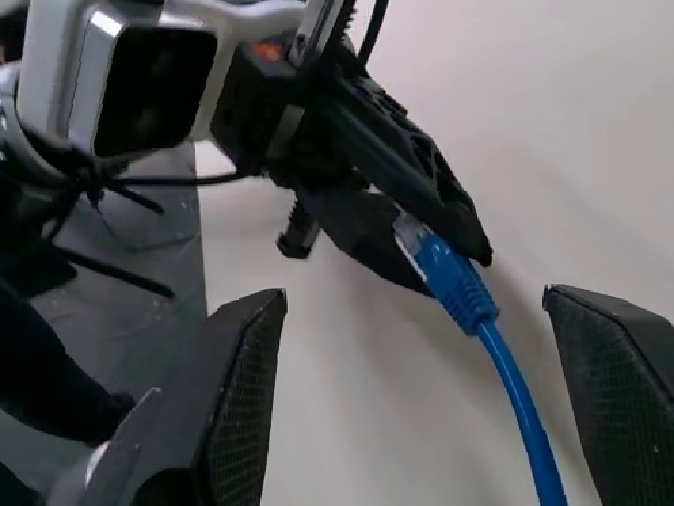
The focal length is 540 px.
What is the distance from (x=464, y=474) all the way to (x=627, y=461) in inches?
5.35

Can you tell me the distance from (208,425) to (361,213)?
0.122m

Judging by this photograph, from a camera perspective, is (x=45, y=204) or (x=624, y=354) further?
(x=45, y=204)

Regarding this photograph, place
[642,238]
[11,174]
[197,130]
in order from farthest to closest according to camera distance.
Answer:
[11,174], [642,238], [197,130]

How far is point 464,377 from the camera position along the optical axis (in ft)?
0.718

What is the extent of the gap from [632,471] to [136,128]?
154 mm

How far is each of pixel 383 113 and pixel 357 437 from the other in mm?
131

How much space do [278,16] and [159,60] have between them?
52 mm

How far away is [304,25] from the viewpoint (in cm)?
17.4

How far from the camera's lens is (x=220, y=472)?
6.4 centimetres

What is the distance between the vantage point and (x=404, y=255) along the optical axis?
167mm

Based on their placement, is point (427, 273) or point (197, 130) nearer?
point (427, 273)

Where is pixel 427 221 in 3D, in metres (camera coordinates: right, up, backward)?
(0.025, 0.009, -0.147)

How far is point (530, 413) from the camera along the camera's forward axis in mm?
112

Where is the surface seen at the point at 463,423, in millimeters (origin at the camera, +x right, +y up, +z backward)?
(49, -67, -207)

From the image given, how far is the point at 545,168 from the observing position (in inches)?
10.86

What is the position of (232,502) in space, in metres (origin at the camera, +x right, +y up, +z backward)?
(-0.013, -0.031, -0.067)

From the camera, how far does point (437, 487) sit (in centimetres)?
19.6

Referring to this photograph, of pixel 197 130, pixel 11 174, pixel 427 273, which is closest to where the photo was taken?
pixel 427 273

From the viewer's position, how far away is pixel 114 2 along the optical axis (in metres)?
0.148

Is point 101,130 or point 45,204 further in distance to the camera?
point 45,204

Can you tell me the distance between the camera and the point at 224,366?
0.231ft

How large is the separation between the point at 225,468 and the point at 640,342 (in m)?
0.056
